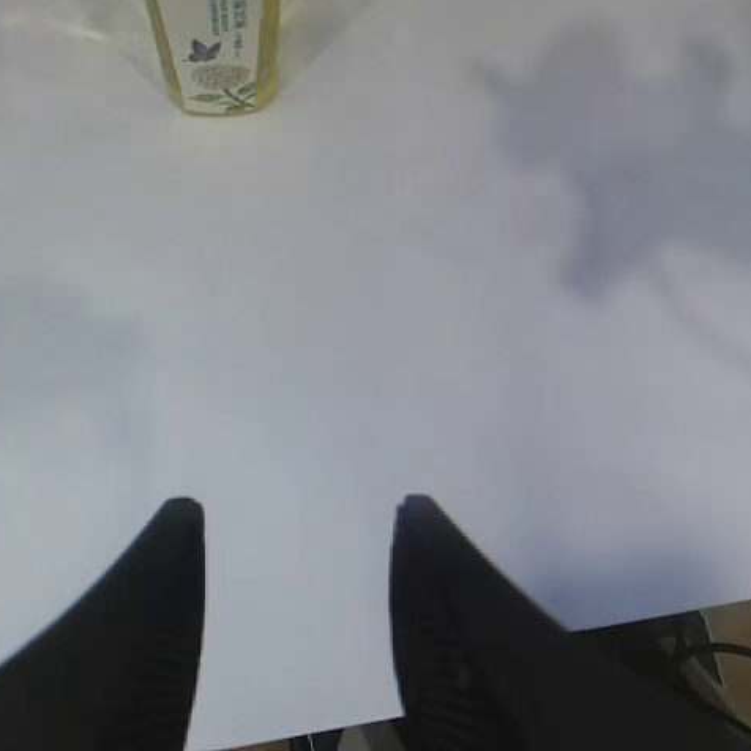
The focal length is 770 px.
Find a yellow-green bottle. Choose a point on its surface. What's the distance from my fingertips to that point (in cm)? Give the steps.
Where the fingertips would meet: at (297, 551), depth ≈ 12.0 cm
Yellow-green bottle: at (216, 40), depth ≈ 35.1 cm
Forward = object depth − fingertip depth = 35.1 − 12.0 = 23.1 cm
Right of the fingertips ≈ -3.2 cm
Down from the fingertips ≈ -17.0 cm
Total distance = √(forward² + right² + down²) = √(23.1² + (-3.2)² + (-17.0)²) = 28.9 cm
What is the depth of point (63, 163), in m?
0.42
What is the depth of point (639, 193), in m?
0.43
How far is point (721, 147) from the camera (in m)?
0.44
